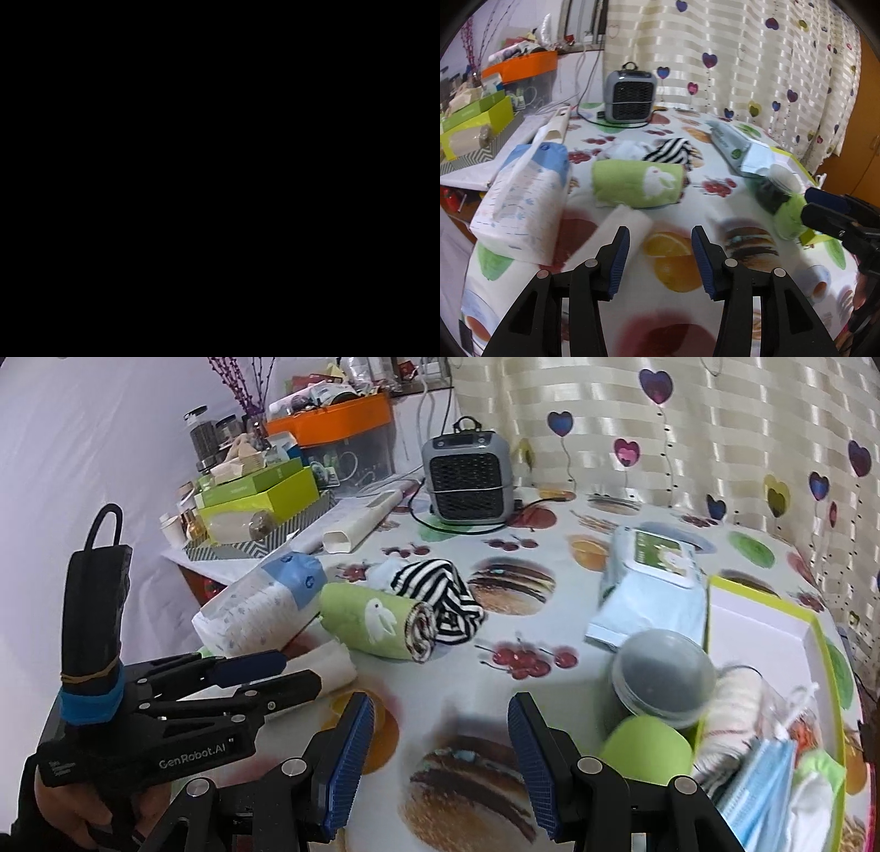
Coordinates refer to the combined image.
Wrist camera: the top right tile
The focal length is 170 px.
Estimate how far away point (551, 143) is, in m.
0.174
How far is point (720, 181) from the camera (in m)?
0.278
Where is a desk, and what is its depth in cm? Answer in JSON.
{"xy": [715, 209], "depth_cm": 23.1}
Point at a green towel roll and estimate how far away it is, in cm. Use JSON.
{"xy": [638, 181], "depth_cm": 19.1}
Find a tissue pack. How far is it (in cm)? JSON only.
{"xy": [523, 198], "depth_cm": 11.2}
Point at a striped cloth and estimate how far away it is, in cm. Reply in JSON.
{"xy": [668, 151], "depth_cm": 20.5}
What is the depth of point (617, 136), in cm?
34.0
